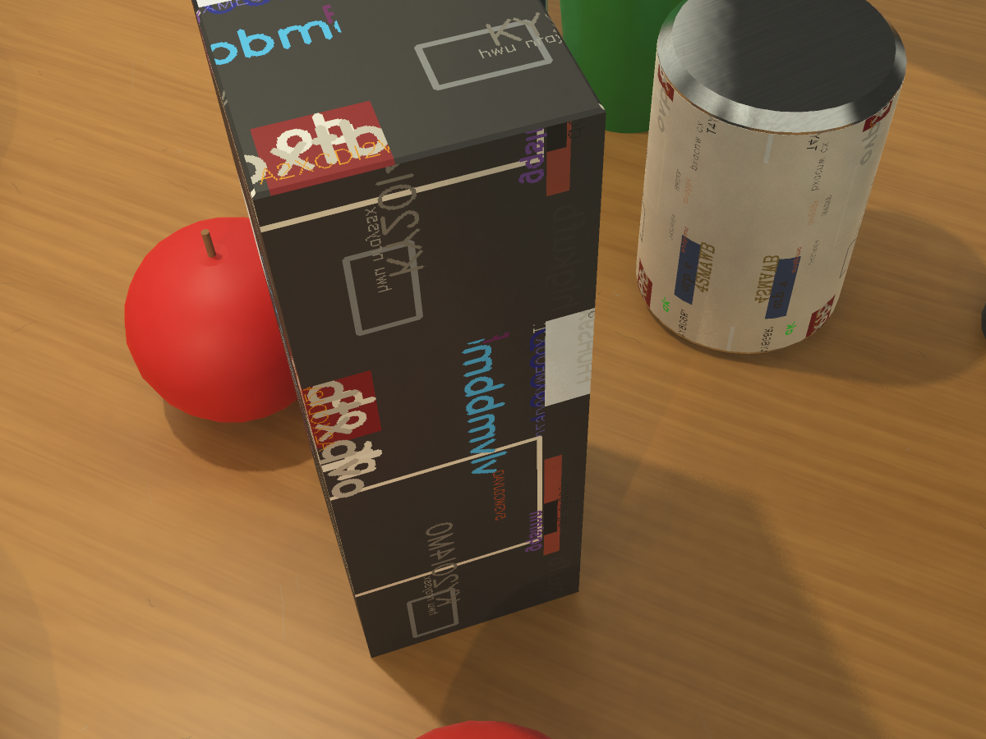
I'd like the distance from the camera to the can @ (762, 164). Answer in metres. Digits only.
0.359
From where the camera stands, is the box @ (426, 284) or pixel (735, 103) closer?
box @ (426, 284)
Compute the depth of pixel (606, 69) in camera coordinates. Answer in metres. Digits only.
0.478
